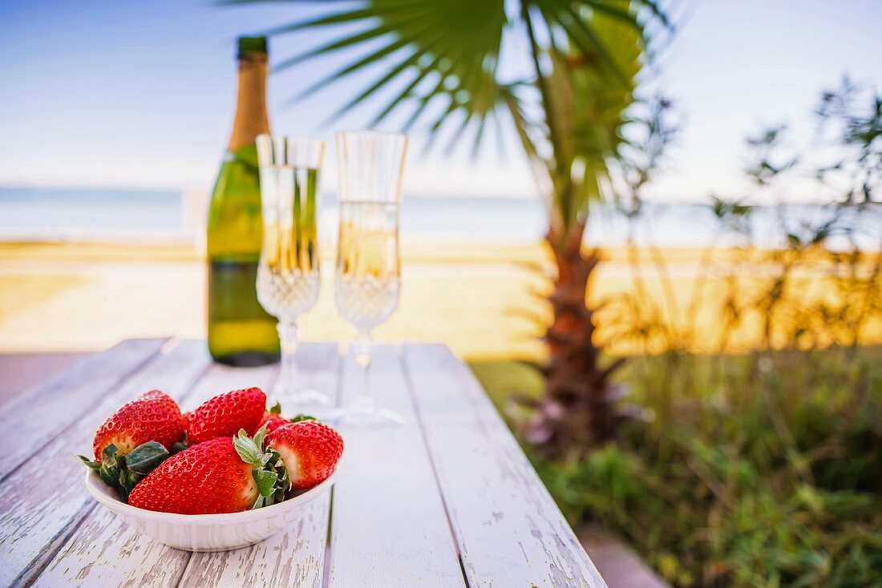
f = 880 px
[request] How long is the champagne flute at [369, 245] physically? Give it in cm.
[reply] 20.1 cm
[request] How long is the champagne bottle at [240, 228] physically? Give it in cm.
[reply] 28.6 cm
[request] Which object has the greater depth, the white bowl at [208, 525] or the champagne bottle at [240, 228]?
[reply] the champagne bottle
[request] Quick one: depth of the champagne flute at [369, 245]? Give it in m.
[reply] 0.616 m
